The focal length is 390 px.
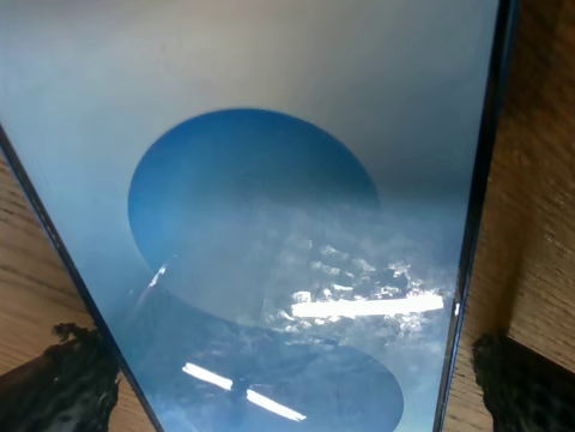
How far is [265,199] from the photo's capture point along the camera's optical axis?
6.6 centimetres

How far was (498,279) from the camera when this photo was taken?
81 mm

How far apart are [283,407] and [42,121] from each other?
80 mm

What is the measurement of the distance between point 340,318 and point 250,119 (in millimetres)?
44

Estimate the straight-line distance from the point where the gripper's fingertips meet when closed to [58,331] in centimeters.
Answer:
6.0

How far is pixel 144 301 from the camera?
0.081 m

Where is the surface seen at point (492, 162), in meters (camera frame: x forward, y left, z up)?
(0.067, -0.037, 0.009)

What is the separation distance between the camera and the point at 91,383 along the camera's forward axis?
9.2 centimetres

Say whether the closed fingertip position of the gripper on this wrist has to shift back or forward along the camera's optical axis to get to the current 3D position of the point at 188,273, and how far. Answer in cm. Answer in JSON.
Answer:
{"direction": "back", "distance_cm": 1.9}

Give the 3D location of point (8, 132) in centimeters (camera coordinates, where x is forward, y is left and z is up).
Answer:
(6.5, 4.5, 1.4)

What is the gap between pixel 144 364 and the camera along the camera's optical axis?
0.092 m

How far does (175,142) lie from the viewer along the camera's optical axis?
0.063 metres

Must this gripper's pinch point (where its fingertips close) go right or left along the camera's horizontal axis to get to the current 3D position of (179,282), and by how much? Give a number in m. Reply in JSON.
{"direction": "left", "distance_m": 0.025}

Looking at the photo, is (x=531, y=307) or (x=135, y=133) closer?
(x=135, y=133)

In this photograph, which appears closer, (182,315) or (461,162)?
(461,162)

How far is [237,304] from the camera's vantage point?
3.12 inches

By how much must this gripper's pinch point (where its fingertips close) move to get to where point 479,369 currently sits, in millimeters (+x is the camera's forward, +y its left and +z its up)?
(1, -45, -5)

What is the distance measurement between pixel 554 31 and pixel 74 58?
0.233ft

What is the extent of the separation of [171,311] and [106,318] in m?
0.015

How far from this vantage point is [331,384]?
3.56 inches

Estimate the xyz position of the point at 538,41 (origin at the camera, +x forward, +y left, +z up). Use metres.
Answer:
(0.056, -0.038, 0.026)

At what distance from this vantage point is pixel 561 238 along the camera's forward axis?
0.075 metres

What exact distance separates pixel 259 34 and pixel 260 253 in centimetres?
3.7

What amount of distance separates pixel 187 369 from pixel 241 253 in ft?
0.122
